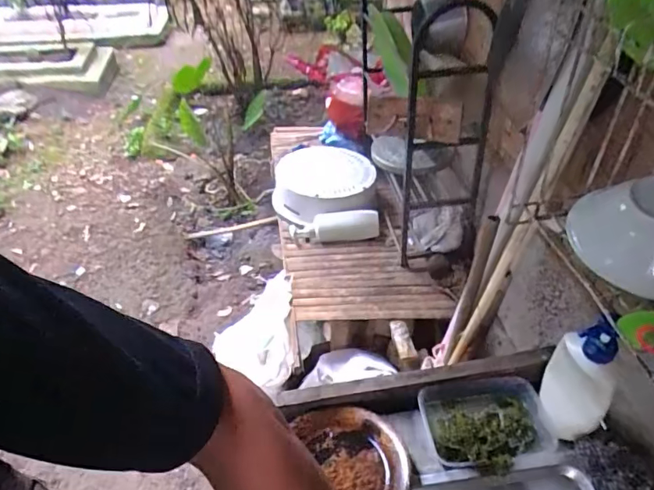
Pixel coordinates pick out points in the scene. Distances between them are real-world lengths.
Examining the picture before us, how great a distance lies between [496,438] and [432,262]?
644mm

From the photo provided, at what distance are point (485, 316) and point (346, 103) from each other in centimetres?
105.3

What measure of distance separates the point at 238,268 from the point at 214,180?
33.39 inches

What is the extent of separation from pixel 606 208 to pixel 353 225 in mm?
846

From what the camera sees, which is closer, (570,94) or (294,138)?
(570,94)

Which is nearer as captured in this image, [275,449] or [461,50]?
[275,449]

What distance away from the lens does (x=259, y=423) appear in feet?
1.06

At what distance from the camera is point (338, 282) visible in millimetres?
1219

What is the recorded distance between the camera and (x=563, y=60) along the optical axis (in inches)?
25.41

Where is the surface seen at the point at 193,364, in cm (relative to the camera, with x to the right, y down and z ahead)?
(-8.1, 7.3, 29.3)

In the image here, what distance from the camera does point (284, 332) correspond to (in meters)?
1.12

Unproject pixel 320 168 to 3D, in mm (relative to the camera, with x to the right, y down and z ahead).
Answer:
(-20, -233, 1455)

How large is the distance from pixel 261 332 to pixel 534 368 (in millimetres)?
642

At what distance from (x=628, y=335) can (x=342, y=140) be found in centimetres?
129.3

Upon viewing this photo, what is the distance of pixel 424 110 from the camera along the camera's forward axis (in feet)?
3.38

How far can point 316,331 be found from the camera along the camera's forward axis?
1.41 meters

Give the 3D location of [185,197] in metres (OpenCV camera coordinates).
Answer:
(-0.825, -0.275, 2.800)

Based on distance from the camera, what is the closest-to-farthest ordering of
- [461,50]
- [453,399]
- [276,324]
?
[453,399] → [276,324] → [461,50]

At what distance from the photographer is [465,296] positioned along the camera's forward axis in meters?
0.87

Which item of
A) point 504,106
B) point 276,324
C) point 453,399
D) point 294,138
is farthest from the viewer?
point 294,138

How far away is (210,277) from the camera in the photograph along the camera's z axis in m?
2.27

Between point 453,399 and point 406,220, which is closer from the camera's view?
point 453,399

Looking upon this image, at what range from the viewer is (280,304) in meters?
1.18
